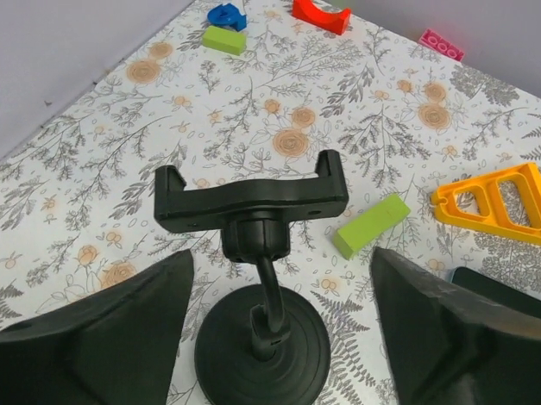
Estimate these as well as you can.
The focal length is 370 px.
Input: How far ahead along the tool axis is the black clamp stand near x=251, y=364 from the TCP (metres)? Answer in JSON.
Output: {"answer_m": 0.014}
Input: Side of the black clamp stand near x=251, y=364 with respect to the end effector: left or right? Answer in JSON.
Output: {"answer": "left"}
